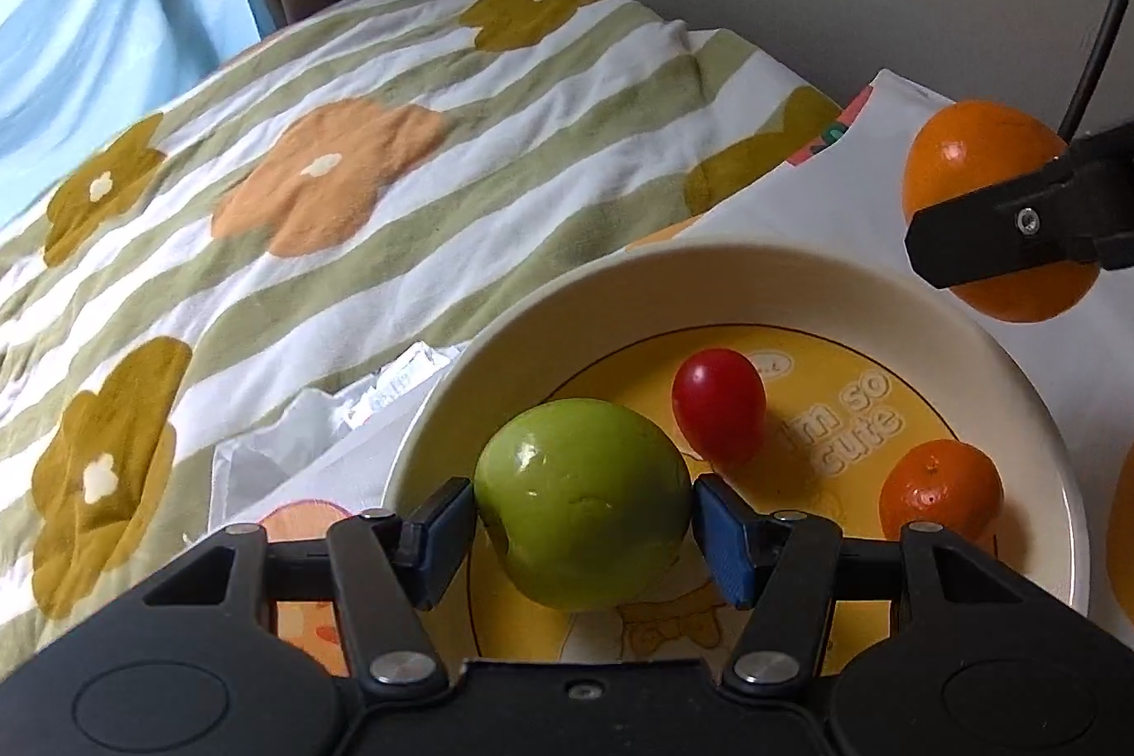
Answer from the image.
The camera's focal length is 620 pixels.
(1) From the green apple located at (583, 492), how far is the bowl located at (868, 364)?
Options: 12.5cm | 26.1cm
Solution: 12.5cm
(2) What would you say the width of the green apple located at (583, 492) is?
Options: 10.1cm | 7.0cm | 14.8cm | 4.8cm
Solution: 4.8cm
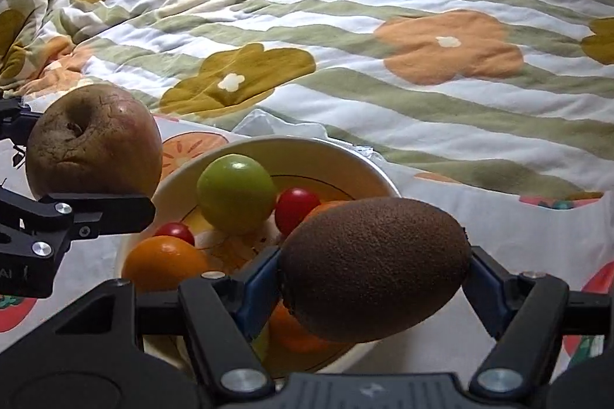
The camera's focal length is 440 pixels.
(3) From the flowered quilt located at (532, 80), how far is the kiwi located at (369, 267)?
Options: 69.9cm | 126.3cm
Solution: 69.9cm
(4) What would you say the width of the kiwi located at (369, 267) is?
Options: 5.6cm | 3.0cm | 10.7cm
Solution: 5.6cm
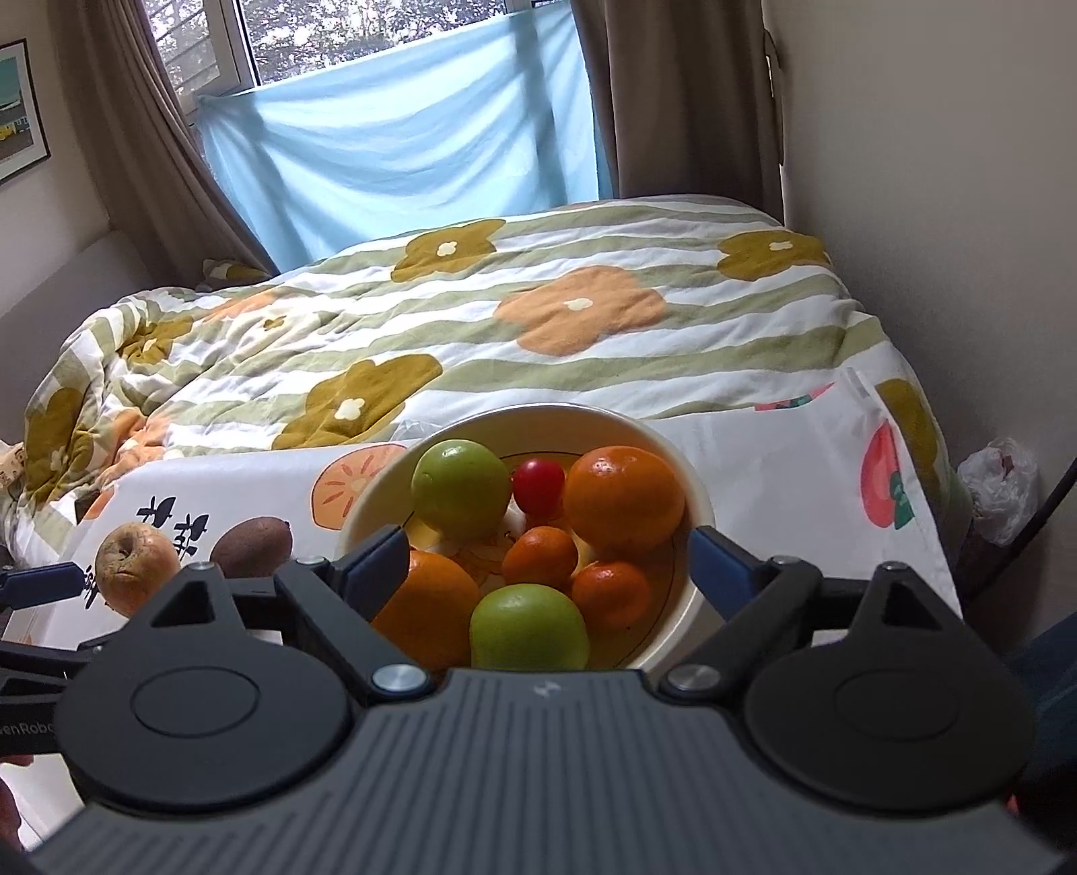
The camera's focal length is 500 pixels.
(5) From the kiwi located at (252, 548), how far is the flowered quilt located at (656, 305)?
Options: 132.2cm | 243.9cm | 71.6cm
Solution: 71.6cm
